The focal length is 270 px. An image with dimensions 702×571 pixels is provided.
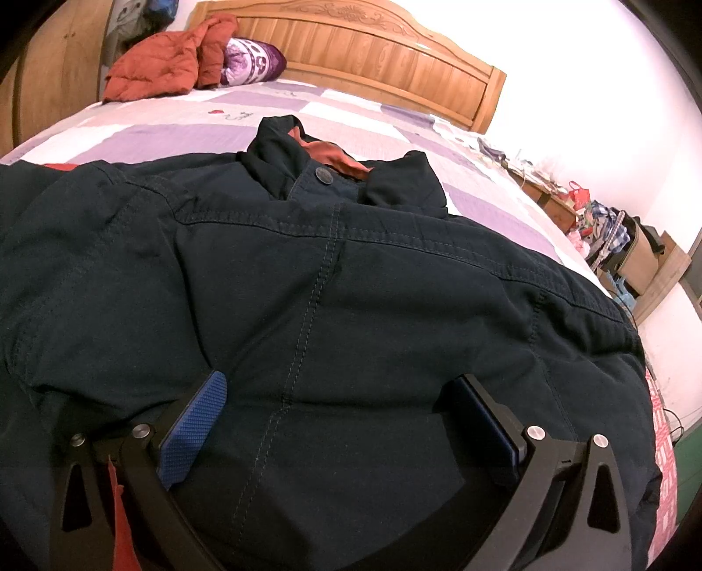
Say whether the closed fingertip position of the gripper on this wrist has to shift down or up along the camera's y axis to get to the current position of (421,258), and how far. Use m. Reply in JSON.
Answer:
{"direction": "up", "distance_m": 0.055}

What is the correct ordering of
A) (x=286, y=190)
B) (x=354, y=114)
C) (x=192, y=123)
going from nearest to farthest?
1. (x=286, y=190)
2. (x=192, y=123)
3. (x=354, y=114)

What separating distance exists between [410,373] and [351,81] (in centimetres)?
164.4

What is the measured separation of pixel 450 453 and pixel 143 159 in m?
0.41

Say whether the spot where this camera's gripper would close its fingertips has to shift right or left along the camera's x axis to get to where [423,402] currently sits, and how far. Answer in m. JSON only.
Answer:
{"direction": "right", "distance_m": 0.036}

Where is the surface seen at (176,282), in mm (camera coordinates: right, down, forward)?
(-89, -7, 123)

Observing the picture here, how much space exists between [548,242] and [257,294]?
0.59 m

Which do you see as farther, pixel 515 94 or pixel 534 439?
pixel 515 94

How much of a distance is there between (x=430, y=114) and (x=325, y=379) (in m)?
1.70

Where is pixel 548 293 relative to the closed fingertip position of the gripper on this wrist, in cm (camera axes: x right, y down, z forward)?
(13.4, -3.9, 1.3)

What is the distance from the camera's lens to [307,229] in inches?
5.24

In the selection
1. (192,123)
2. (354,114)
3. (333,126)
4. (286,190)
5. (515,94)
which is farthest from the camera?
(515,94)

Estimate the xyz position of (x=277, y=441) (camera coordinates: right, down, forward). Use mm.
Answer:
(-28, 59, 97)

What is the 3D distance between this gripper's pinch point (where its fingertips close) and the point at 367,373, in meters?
0.02

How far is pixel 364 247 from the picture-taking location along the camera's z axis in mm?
130

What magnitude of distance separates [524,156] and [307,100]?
1.54 m

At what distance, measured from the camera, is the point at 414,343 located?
121 millimetres

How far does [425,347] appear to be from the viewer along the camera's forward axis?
0.12 meters

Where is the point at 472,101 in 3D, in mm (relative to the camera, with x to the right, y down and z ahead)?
(785, -1198, 1196)

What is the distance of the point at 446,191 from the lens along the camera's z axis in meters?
0.40

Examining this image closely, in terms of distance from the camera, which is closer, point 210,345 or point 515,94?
point 210,345

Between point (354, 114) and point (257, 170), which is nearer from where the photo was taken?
point (257, 170)

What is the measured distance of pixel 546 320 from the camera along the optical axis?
144mm

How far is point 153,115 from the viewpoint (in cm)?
38.8

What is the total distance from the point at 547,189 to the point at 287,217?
1.90m

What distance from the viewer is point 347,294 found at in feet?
0.41

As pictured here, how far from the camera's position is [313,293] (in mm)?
125
